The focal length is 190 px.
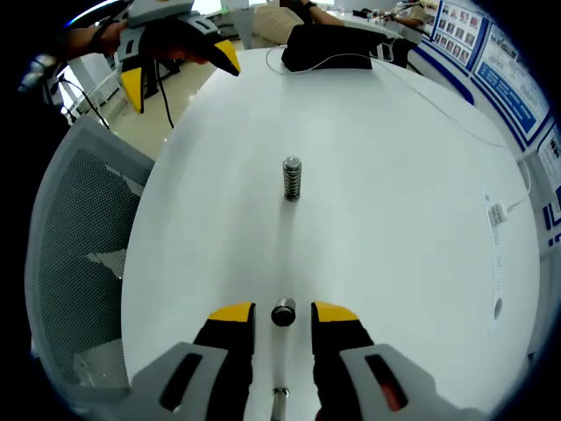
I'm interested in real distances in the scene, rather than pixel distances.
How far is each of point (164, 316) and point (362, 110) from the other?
403 millimetres

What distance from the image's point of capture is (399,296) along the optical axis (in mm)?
152

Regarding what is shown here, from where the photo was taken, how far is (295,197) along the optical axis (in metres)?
0.191

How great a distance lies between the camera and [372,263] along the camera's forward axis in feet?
0.549

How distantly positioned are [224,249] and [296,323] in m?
0.101

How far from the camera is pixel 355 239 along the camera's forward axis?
0.580 ft

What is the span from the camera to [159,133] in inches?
54.89

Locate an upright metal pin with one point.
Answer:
(282,312)

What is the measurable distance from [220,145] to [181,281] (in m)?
0.179

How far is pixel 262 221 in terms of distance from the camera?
7.37 inches

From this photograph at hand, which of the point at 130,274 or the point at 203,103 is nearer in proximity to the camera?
the point at 130,274

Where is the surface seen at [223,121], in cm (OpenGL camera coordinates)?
(-9.3, 14.8, -24.7)

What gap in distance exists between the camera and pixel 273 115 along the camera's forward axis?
24.6 cm

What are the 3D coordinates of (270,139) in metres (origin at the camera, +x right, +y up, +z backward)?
(-0.018, 0.103, -0.228)

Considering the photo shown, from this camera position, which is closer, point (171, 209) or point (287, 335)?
point (287, 335)

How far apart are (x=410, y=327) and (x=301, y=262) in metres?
0.146

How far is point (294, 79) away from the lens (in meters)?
0.291

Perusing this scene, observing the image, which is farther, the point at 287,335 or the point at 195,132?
the point at 195,132
